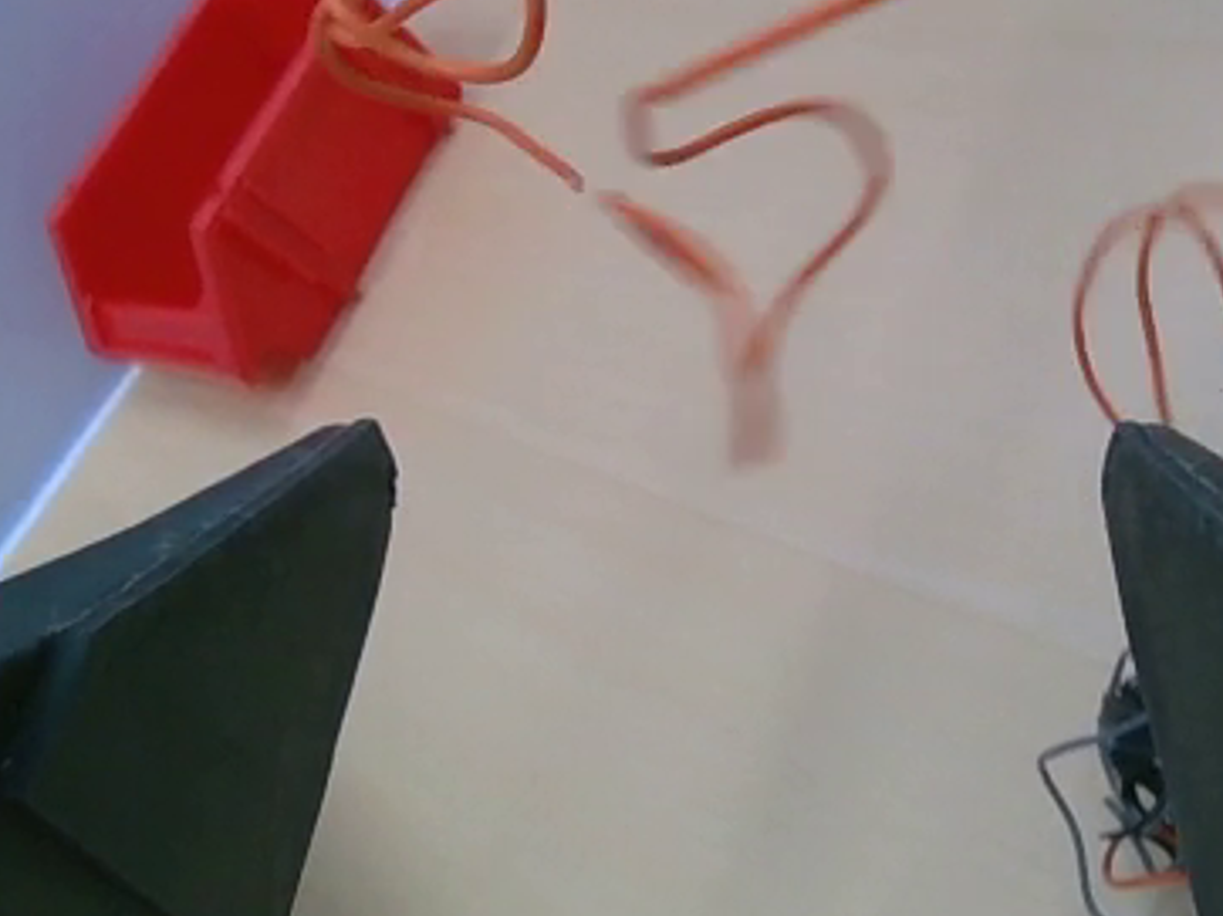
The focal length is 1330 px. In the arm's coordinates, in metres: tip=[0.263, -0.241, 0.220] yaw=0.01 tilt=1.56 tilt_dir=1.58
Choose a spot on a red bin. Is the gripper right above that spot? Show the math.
Red bin: at (221, 224)
Going straight down, the gripper lands at: (1207, 887)
Error right in the image ≈ -0.302 m
Error up in the image ≈ 0.257 m
Image right, in the arm's axes = (cos(yaw), sin(yaw)) = (cos(0.01), sin(0.01)) = (1.000, 0.010)
Image up, in the arm's axes = (-sin(yaw), cos(yaw)) = (-0.010, 1.000)
Move = error right * image right + error up * image up = -0.302 * (1.000, 0.010) + 0.257 * (-0.010, 1.000) = (-0.305, 0.254) m
Goal = tip + move = (0.263, -0.241) + (-0.305, 0.254) = (-0.042, 0.013) m
Length of the move = sqrt((-0.305)^2 + 0.254^2) = 0.397 m
Lined up (within 0.02 m)? 0.397 >= 0.02, so no
